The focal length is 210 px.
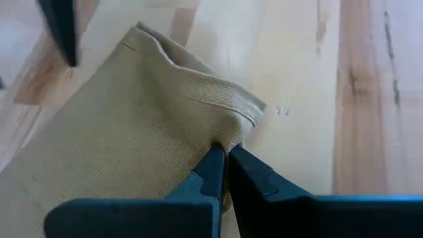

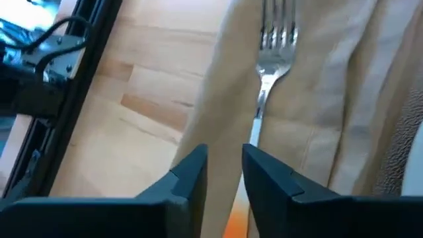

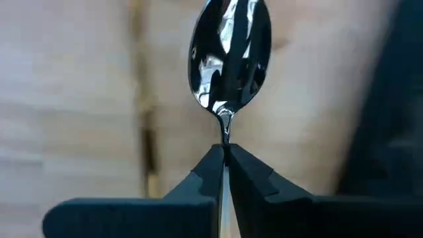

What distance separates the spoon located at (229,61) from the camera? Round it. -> 10 centimetres
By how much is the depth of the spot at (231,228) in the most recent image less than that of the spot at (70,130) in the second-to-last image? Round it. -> 16 centimetres
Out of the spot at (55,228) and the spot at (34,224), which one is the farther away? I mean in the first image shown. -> the spot at (34,224)
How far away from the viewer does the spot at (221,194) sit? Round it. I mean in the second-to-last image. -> 14 centimetres
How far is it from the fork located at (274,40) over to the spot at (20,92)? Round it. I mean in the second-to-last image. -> 27 centimetres
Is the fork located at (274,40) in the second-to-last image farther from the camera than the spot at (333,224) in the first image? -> yes
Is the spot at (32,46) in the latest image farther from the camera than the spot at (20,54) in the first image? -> no
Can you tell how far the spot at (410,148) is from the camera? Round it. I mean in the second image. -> 11 centimetres
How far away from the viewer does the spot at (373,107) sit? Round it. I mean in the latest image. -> 13 centimetres
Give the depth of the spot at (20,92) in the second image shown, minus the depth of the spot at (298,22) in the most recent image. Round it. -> 12 centimetres
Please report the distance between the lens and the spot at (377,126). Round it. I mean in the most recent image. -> 13 centimetres
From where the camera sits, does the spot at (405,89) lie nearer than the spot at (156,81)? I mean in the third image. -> no
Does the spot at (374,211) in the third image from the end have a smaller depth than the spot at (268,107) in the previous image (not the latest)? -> yes
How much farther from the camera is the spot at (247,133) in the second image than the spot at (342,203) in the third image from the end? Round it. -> 11 centimetres
